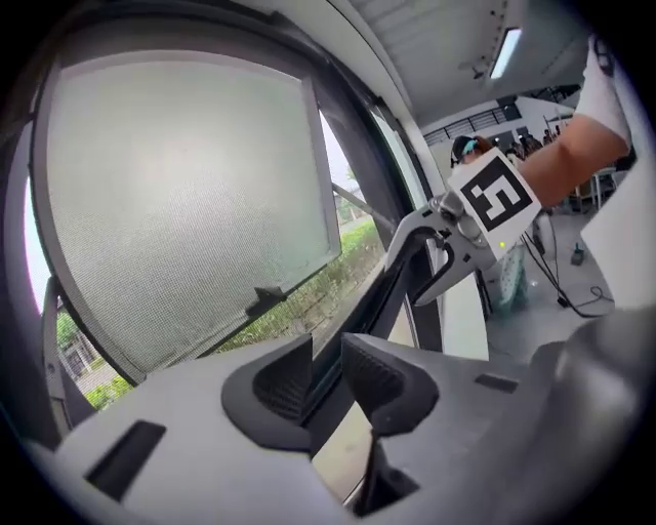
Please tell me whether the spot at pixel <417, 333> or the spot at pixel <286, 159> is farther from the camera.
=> The spot at pixel <417, 333>.
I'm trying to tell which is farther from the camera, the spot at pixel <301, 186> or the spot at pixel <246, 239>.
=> The spot at pixel <301, 186>.
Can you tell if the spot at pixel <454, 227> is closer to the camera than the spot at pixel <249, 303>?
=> Yes.
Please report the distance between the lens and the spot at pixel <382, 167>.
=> 44.6 cm.
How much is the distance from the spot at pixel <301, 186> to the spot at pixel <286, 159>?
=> 10.7 cm.
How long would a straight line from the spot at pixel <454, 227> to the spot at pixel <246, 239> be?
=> 44.2 cm.
